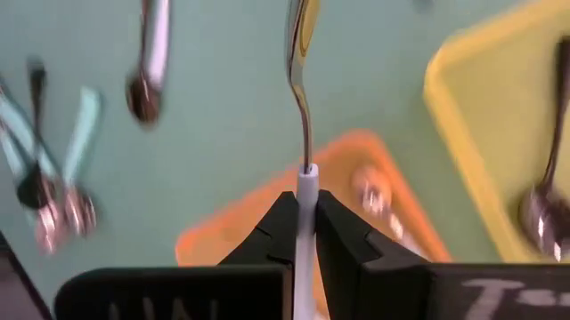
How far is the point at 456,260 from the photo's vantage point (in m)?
0.249

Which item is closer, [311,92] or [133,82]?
[311,92]

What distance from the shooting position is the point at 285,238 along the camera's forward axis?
7.0cm

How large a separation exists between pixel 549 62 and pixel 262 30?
0.777 ft

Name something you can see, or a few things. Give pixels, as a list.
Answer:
- silver-bowled spoon (302, 107)

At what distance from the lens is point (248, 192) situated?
0.949 feet

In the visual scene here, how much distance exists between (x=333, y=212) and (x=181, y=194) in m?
0.253

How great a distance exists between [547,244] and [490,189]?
0.054m

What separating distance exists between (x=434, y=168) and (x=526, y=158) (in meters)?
0.069

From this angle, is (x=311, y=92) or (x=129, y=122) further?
(x=129, y=122)

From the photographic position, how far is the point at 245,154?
0.287 meters

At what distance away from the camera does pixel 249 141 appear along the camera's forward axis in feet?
0.935

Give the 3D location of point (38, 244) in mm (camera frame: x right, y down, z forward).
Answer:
(-305, 106, 356)

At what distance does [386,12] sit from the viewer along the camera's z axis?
0.247 m

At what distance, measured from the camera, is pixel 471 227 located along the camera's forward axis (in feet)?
0.802

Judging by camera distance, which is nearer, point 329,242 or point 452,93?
point 329,242

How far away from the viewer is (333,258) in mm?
76

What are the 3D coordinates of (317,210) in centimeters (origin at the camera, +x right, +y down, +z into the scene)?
(1.1, 1.6, 9.3)
